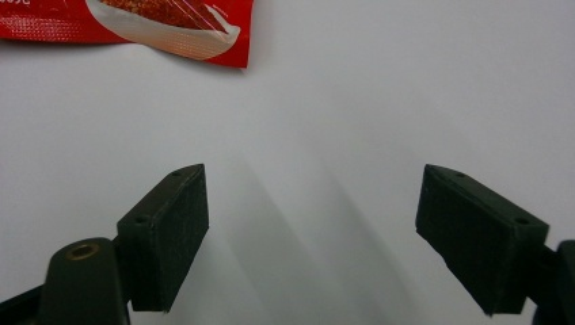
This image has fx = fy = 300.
Q: The surface at (479, 94) — depth? Answer in a sentence.
A: The distance from the camera to the surface at (479, 94) is 17.3cm.
Q: Looking at this photo, would you say the surface at (16, 72) is nearer to the camera than the surface at (197, 271)?
A: No
Q: Camera distance of the surface at (339, 294)? Answer in a sentence.
A: In this image, the depth of the surface at (339, 294) is roughly 11.3cm.
Q: Where along the depth axis is the surface at (42, 80), counting from the camera? Answer in a sentence.
A: The range from the camera to the surface at (42, 80) is 13.6cm.
Q: Estimate depth: the surface at (185, 119). Answer in a sentence.
A: Measured from the camera, the surface at (185, 119) is 13.8cm away.
Q: Depth of the surface at (551, 50) from the viewer? Answer in a sentence.
A: The surface at (551, 50) lies at roughly 20.0cm from the camera.
